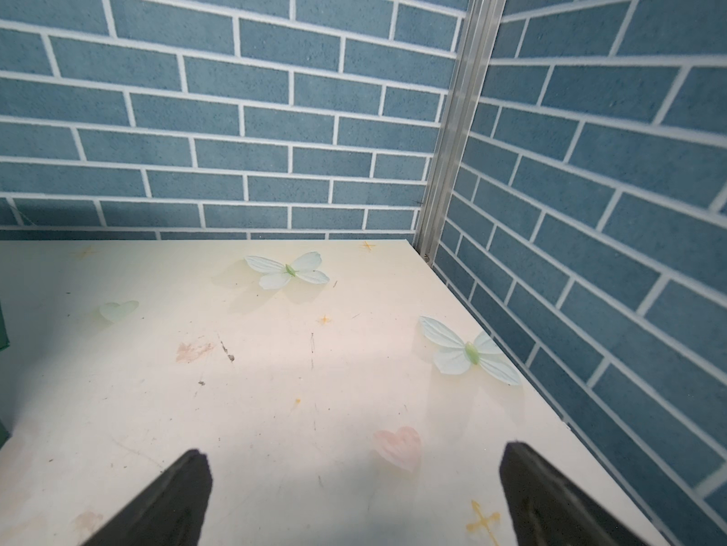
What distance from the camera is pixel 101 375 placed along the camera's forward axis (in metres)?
0.24

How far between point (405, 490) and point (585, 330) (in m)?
0.24

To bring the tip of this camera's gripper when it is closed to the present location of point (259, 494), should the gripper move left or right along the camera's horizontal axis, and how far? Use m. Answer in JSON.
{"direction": "left", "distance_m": 0.063}

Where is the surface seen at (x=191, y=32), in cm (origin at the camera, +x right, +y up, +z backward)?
(-19.3, 25.0, -34.1)

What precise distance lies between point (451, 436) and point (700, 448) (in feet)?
0.58

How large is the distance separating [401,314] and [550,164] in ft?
0.75

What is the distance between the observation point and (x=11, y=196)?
14.48 inches

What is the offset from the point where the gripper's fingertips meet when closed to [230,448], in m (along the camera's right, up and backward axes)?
(-0.090, -0.062, -0.115)

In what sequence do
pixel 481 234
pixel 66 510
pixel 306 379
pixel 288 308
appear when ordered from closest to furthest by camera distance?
1. pixel 66 510
2. pixel 306 379
3. pixel 288 308
4. pixel 481 234

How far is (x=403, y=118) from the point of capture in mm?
441

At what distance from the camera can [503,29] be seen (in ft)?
1.36

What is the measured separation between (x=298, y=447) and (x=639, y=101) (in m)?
0.38

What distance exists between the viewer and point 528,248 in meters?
0.38

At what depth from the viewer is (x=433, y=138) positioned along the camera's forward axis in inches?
18.21

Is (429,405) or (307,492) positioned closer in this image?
(307,492)

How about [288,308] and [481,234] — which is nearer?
[288,308]

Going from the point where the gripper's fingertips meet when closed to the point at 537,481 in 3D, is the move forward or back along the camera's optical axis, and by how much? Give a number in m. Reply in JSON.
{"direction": "back", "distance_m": 0.018}

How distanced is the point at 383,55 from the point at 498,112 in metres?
0.17

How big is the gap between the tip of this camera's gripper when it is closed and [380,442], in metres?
0.16

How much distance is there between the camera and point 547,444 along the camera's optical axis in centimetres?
25.5

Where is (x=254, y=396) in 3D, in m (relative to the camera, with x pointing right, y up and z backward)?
(-0.091, -0.096, -0.246)

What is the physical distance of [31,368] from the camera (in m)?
0.23

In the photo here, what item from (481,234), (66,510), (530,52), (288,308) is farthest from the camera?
(481,234)

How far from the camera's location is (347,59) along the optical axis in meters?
0.39

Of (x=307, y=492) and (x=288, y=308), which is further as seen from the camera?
(x=288, y=308)

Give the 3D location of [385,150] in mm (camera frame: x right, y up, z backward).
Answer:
(31, 165, -456)

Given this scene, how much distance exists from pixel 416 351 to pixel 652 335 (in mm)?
193
